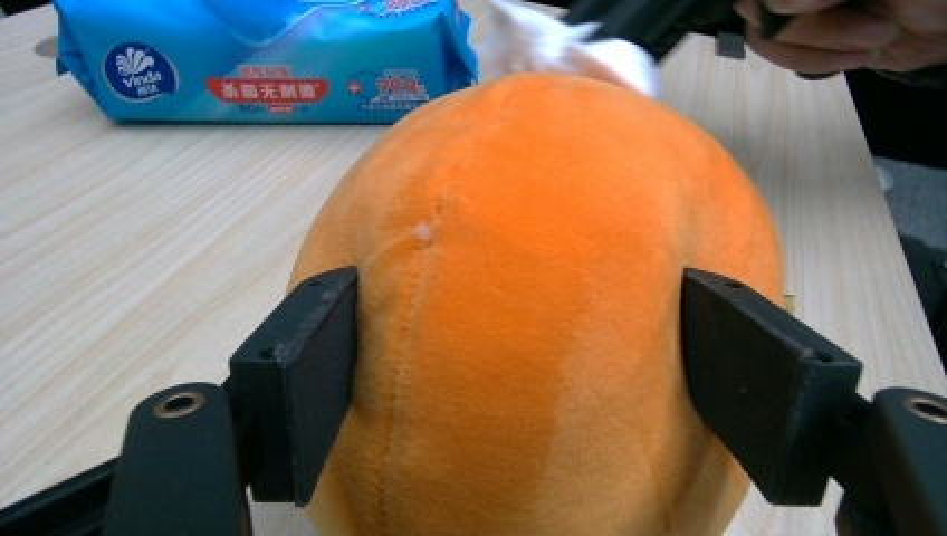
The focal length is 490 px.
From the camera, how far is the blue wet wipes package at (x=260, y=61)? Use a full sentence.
The depth of the blue wet wipes package at (x=260, y=61) is 24.1 centimetres.

